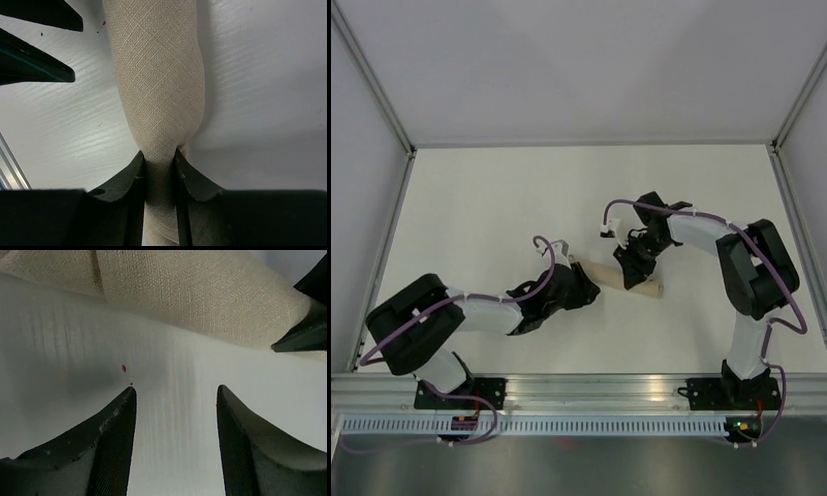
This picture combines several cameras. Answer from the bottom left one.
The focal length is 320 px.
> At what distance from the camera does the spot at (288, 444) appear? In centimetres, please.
8.6 cm
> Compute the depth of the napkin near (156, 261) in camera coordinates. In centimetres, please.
12.1 cm
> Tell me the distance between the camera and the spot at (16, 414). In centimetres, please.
13.5 cm
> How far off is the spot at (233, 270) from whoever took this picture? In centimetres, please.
14.4 cm
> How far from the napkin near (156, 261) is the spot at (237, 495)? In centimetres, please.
8.6 cm
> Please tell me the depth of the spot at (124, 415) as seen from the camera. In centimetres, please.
11.8 cm
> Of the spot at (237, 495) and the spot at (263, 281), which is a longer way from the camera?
The spot at (263, 281)
